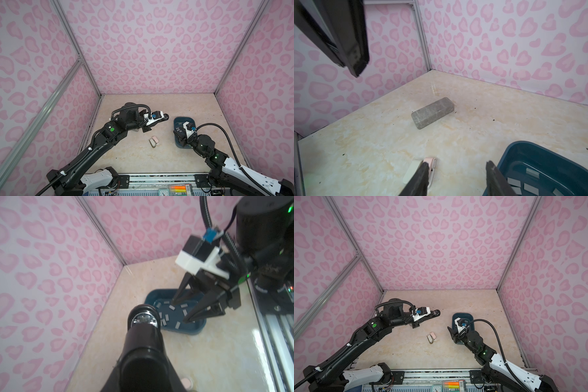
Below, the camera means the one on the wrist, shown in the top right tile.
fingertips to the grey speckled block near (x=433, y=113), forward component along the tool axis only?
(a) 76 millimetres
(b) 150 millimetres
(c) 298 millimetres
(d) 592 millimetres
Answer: (c) 298 millimetres
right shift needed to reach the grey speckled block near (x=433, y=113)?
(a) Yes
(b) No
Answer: (b) No
